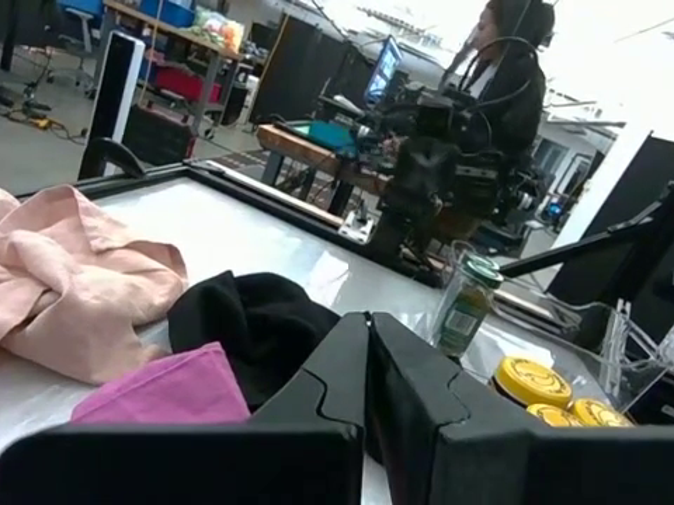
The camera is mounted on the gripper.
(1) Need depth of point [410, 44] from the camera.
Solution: 422.2 cm
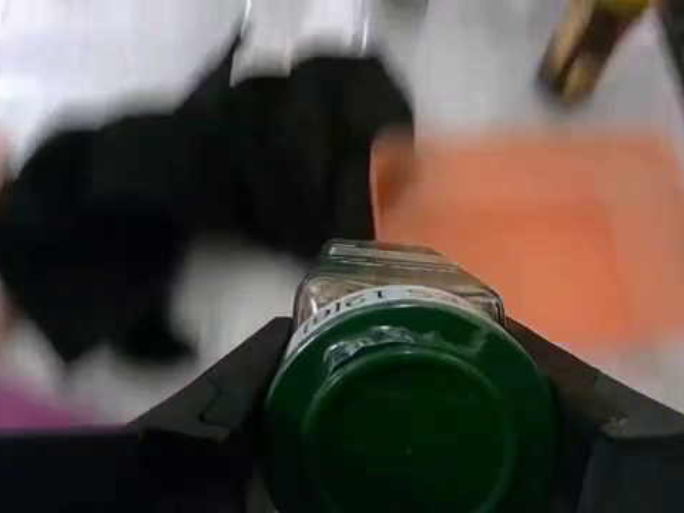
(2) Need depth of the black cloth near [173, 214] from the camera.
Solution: 27.3 cm
